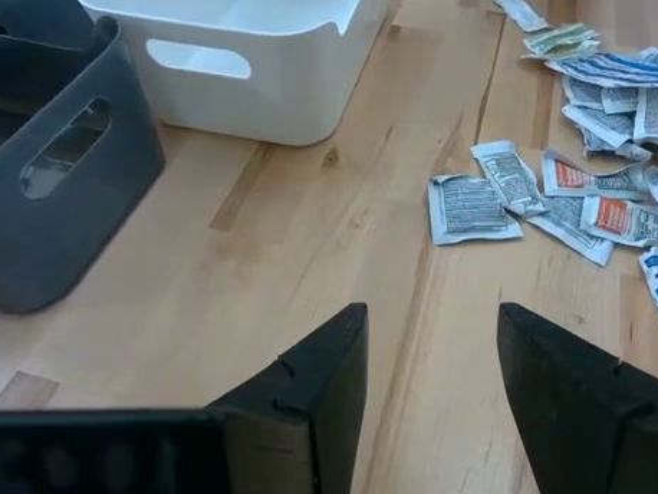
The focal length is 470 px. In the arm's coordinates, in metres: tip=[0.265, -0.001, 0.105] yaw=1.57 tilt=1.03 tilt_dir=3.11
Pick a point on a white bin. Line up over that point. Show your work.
White bin: pixel (252, 43)
Going straight down, the gripper lands at: (404, 439)
Offset right in the picture ≈ -0.076 m
Offset up in the picture ≈ 0.156 m
Picture right, in the arm's axes = (cos(yaw), sin(yaw)) = (cos(1.57), sin(1.57)) = (0.001, 1.000)
Picture up, in the arm's axes = (-sin(yaw), cos(yaw)) = (-1.000, 0.001)
Move = offset right · picture right + offset up · picture up = -0.076 · (0.001, 1.000) + 0.156 · (-1.000, 0.001) = (-0.156, -0.076) m
Target = tip + move = (0.265, -0.001) + (-0.156, -0.076) = (0.109, -0.077) m
Distance to move = √((-0.156)² + (-0.076)²) = 0.174 m
Already lined up (within 0.02 m)? 0.174 ≥ 0.02, so no
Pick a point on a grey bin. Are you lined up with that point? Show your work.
Grey bin: pixel (66, 193)
Going straight down, the gripper lands at: (404, 439)
Offset right in the picture ≈ -0.147 m
Offset up in the picture ≈ 0.086 m
Picture right, in the arm's axes = (cos(yaw), sin(yaw)) = (cos(1.57), sin(1.57)) = (0.001, 1.000)
Picture up, in the arm's axes = (-sin(yaw), cos(yaw)) = (-1.000, 0.001)
Move = offset right · picture right + offset up · picture up = -0.147 · (0.001, 1.000) + 0.086 · (-1.000, 0.001) = (-0.086, -0.147) m
Target = tip + move = (0.265, -0.001) + (-0.086, -0.147) = (0.179, -0.148) m
Distance to move = √((-0.086)² + (-0.147)²) = 0.170 m
Lined up (within 0.02 m)? 0.170 ≥ 0.02, so no
